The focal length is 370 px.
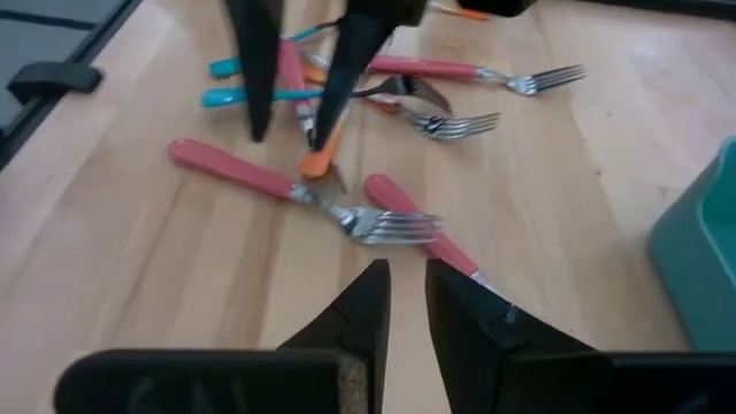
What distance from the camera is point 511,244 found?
24.0 centimetres

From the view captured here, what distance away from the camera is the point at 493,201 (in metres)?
0.26

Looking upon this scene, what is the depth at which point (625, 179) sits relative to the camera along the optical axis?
284 millimetres

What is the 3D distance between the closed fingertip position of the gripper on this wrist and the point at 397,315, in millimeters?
105

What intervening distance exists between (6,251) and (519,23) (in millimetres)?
476

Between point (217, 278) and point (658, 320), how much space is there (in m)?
0.26

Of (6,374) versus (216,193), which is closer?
(6,374)

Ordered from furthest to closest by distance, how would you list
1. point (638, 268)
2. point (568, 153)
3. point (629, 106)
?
point (629, 106) → point (568, 153) → point (638, 268)

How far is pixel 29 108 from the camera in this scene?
0.874 feet

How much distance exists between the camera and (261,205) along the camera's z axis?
23.9 centimetres

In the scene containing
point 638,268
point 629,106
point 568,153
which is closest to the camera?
point 638,268

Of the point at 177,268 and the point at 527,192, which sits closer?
the point at 177,268

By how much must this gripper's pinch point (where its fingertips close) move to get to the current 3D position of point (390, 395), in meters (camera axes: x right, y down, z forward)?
(-0.001, 0.074, 0.073)

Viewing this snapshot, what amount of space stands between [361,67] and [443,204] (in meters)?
0.13

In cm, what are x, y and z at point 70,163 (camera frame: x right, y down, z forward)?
(-19.7, -2.8, 24.2)

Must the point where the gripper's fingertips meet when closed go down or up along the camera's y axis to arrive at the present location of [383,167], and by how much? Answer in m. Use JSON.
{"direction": "up", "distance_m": 0.047}

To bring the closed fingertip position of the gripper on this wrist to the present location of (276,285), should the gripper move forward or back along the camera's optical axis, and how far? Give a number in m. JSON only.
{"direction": "forward", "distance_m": 0.100}

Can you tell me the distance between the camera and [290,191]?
0.24 meters

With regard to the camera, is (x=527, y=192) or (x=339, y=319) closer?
(x=339, y=319)

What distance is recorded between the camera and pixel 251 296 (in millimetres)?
204

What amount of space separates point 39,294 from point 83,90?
165mm

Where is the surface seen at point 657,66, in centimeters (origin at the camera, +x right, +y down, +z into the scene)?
(29.9, -14.7, 38.5)

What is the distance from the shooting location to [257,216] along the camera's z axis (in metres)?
0.23

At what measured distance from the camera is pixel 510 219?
25.2 centimetres

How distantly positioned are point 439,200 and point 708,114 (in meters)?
0.29

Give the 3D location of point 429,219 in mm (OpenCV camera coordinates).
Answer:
(38, 8, 244)

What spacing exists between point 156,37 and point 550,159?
35.3 cm
